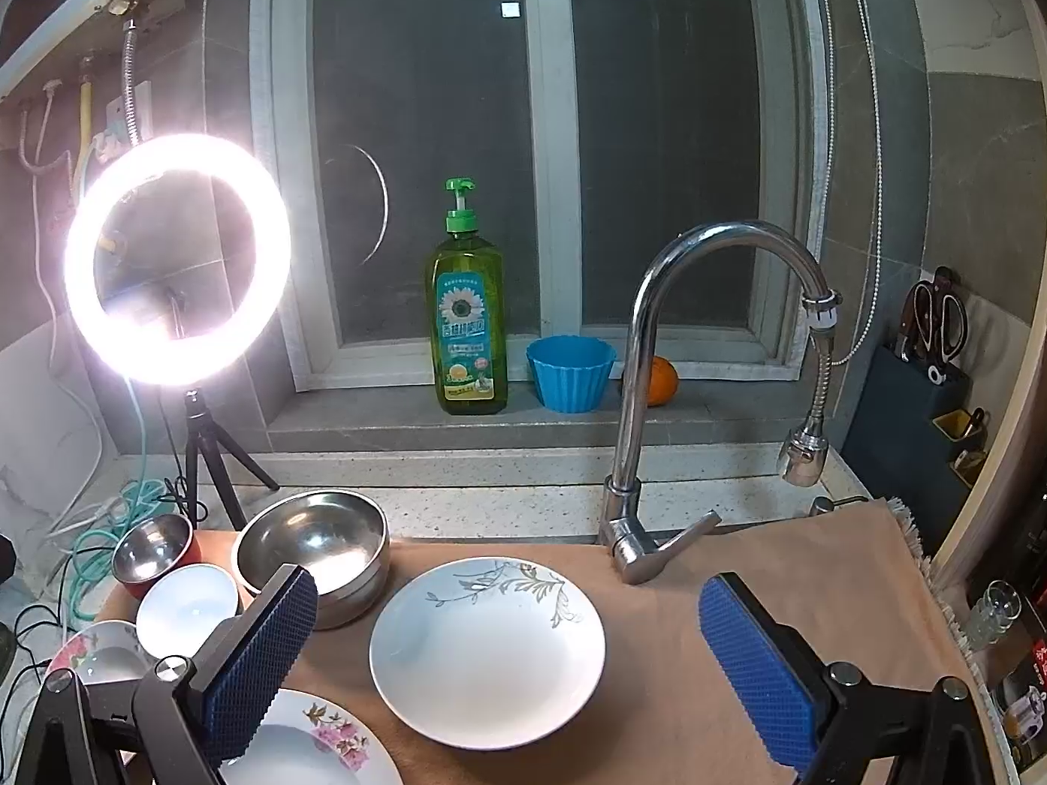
- Pretend the robot grabs the leaf-patterned plate seen at 488,652 and brings it to the tan cloth seen at 653,752. Does the gripper carry it left or right in the frame?
- right
- When the tan cloth seen at 653,752 is moved to the green soap bottle seen at 469,325, does it go right or left in the photo?
- left
- With respect to the tan cloth seen at 653,752, where is the green soap bottle seen at 469,325 in depth from the camera: closer or farther?
- farther
- Toward the green soap bottle seen at 469,325: must the tap seen at 632,390 shift left or right in the frame?
- left
- Judging by depth from the camera, is the leaf-patterned plate seen at 488,652 farther or closer than the green soap bottle seen at 469,325?
- closer
